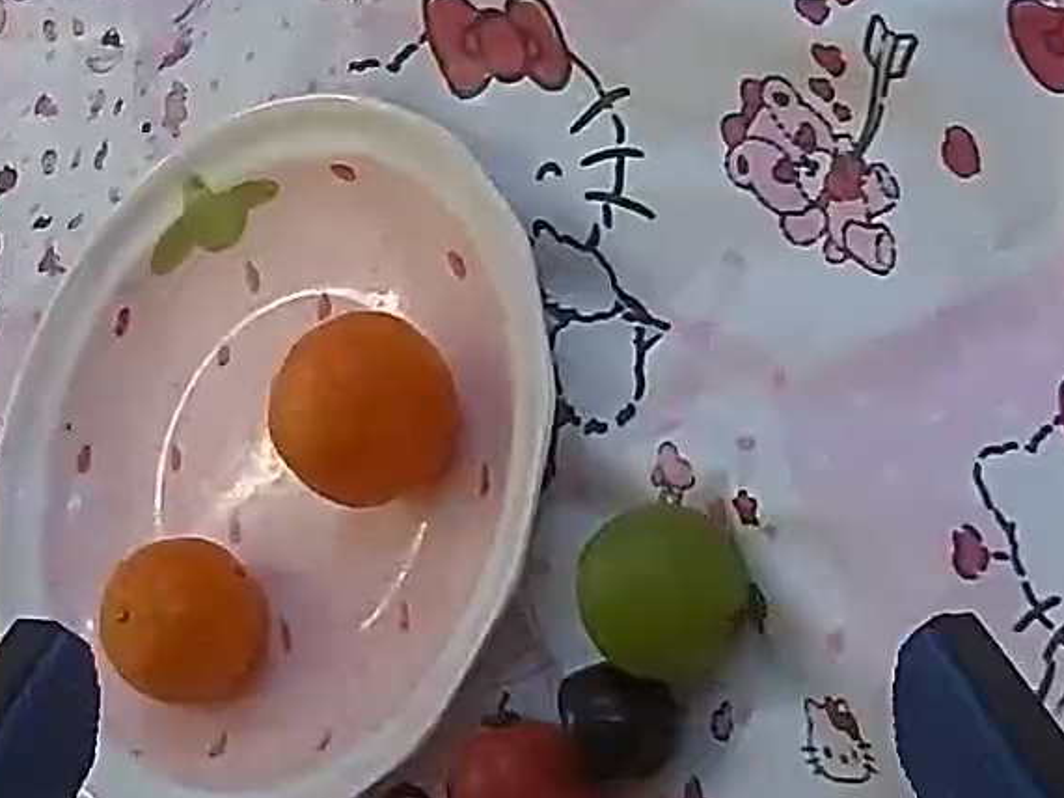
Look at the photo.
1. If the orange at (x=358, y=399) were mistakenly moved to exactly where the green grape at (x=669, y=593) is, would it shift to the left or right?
Right.
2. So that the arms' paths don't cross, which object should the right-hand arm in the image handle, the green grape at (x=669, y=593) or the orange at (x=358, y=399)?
The green grape.
